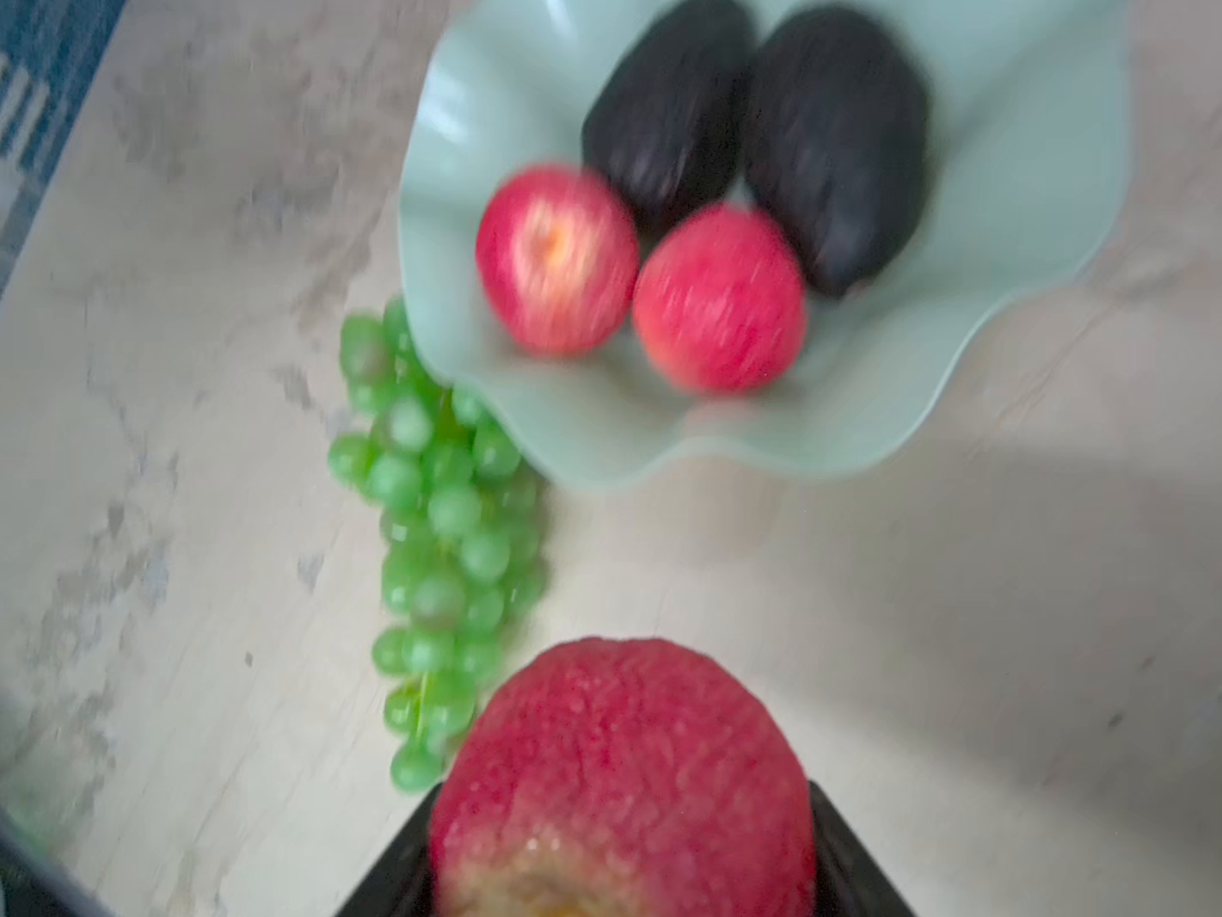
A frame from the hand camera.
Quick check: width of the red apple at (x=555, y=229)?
Approximately 5.4 cm.
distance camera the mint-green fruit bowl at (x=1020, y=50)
Approximately 17.4 cm.
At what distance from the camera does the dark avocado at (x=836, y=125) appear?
Approximately 17.7 cm.
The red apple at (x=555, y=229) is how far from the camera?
Approximately 18.4 cm.
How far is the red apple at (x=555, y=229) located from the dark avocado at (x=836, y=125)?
Approximately 9.1 cm.
